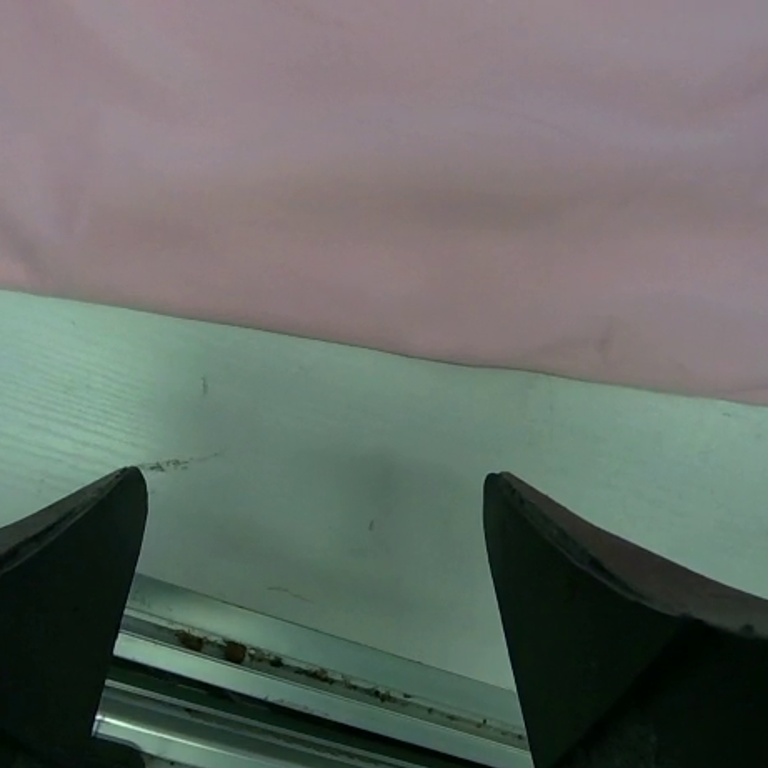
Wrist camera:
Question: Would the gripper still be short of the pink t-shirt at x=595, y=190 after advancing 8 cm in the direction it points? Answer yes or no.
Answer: yes

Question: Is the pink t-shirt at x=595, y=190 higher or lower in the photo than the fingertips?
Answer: higher

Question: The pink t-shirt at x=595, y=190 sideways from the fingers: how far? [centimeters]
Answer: right: 8.8 cm

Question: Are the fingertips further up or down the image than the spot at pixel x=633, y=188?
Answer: down

